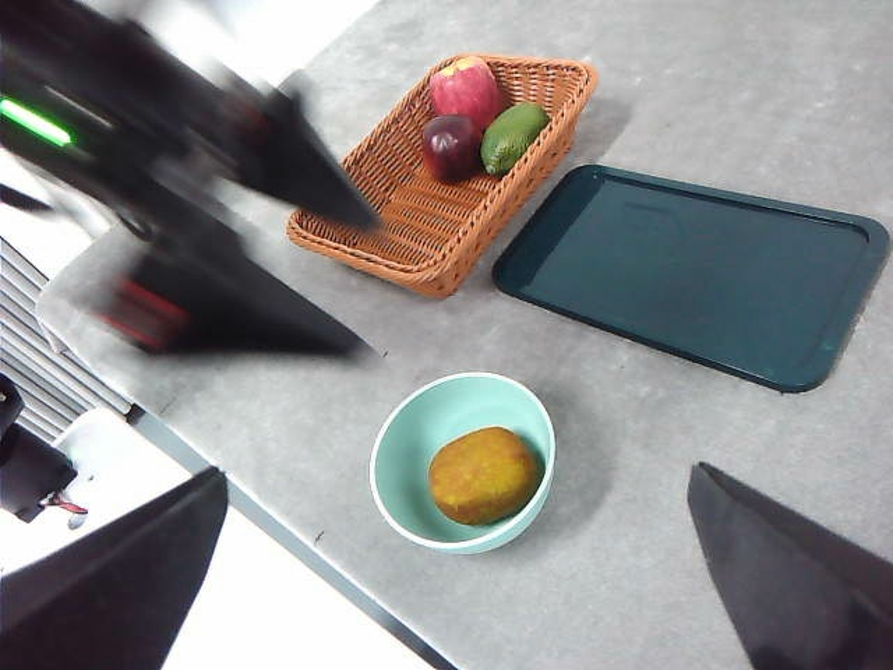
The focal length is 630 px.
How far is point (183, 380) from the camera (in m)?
0.585
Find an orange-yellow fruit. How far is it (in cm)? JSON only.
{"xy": [484, 475], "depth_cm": 38.9}
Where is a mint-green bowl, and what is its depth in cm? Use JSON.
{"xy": [399, 480], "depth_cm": 41.5}
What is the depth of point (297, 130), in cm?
23.1
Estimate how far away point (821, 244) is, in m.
0.466
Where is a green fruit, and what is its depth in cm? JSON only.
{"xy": [514, 136], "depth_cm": 57.0}
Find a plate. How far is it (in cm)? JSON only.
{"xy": [695, 272], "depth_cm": 48.5}
